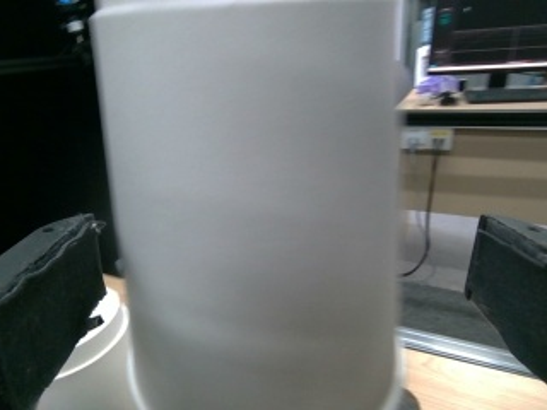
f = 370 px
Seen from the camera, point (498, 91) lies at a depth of 1.5 m.
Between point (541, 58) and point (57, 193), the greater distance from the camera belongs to point (541, 58).
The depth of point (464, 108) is 1.1 m.
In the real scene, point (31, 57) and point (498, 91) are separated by 1.7 m, point to point.
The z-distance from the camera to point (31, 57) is 1.1 m.
